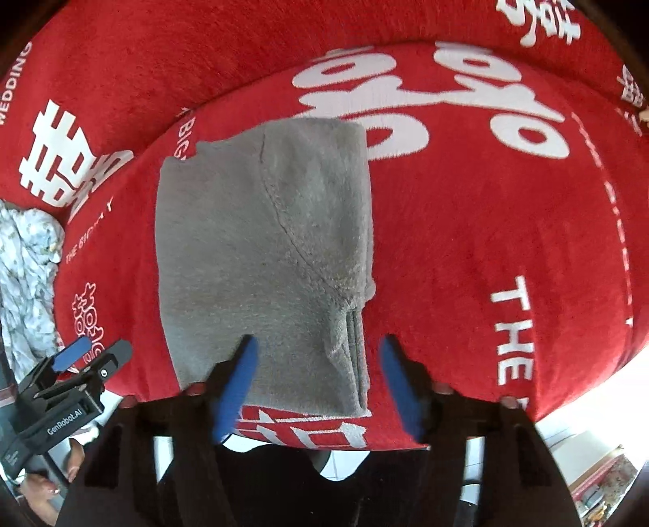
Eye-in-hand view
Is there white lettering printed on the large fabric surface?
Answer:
Yes, white lettering is printed on it.
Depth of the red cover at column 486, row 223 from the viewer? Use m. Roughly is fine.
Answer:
0.18
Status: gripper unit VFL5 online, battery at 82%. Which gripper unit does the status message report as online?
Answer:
Unit VFL5
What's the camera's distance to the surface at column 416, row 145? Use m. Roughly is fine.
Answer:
0.21
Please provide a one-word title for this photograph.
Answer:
Laundry
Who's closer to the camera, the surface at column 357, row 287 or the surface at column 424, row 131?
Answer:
surface at column 357, row 287
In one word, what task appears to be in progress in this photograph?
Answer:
Folding
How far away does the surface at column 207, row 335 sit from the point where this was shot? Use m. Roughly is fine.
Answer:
0.20
